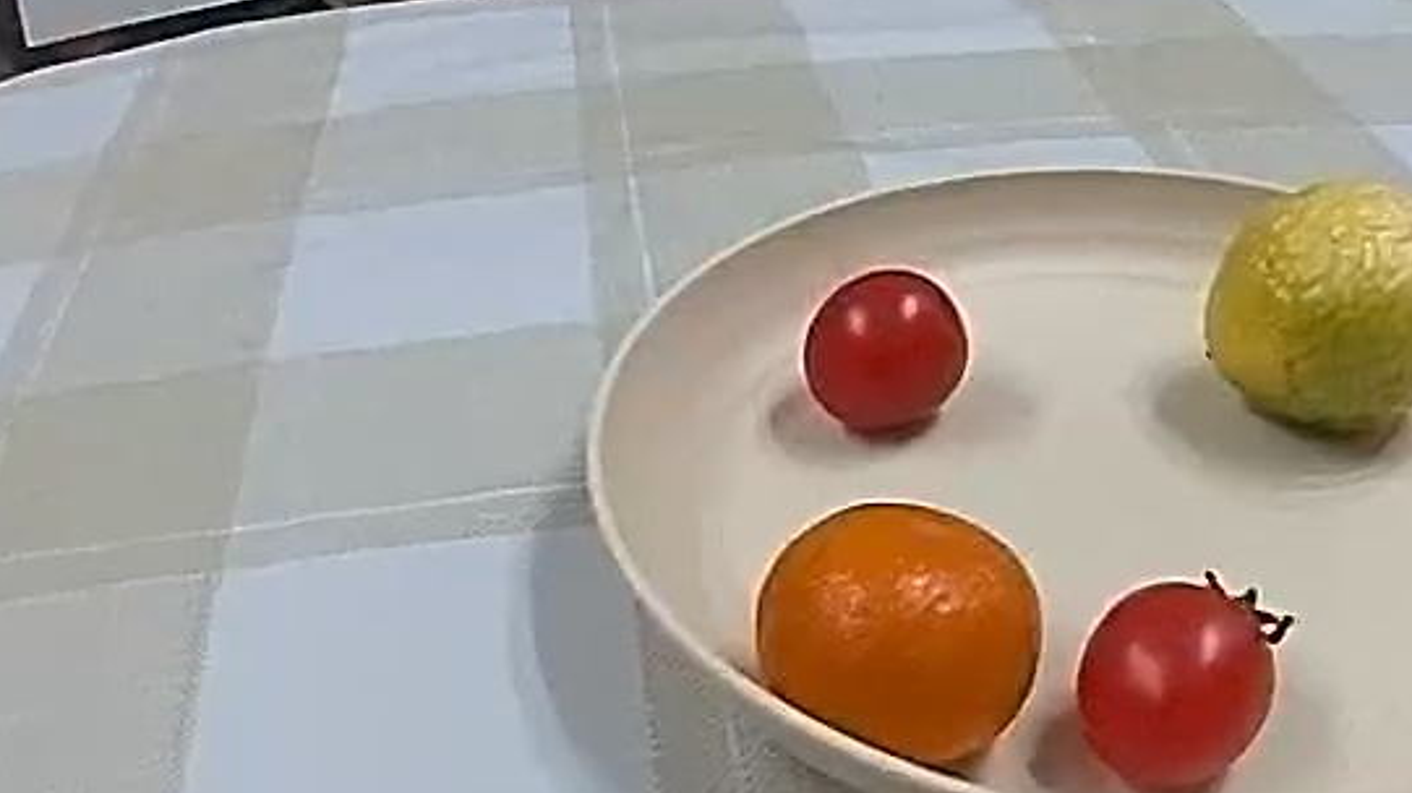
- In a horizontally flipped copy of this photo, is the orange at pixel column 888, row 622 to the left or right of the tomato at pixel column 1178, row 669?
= right
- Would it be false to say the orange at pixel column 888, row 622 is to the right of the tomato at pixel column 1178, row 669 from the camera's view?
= yes
